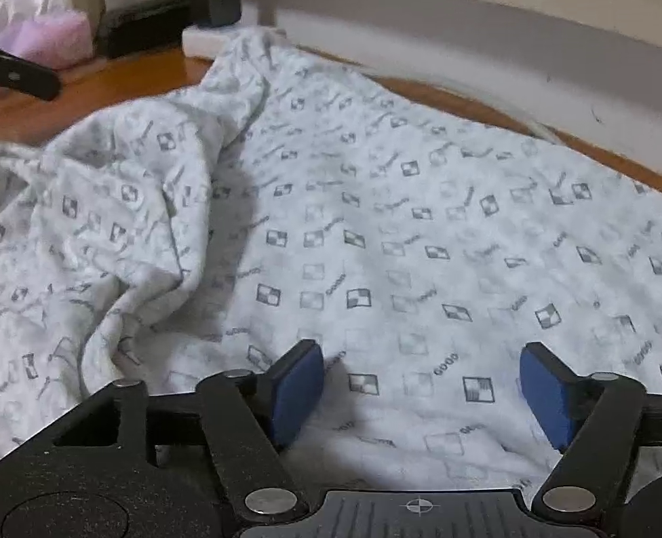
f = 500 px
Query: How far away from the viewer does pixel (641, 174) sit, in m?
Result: 0.257 metres
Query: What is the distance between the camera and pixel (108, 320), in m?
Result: 0.157 metres
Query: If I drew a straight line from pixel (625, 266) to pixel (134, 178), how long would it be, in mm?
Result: 241 millimetres
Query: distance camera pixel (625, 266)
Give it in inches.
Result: 7.5 inches
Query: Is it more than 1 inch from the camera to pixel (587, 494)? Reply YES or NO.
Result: YES
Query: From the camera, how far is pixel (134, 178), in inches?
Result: 10.0 inches
